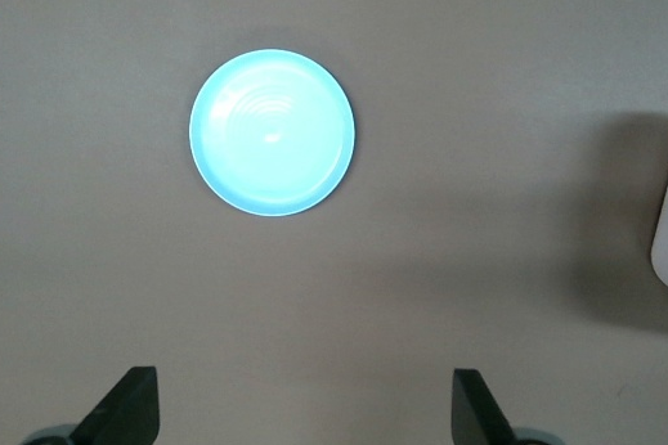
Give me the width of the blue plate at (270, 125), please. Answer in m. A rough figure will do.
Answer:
0.19 metres.
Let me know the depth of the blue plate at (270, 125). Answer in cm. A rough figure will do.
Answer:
57 centimetres.
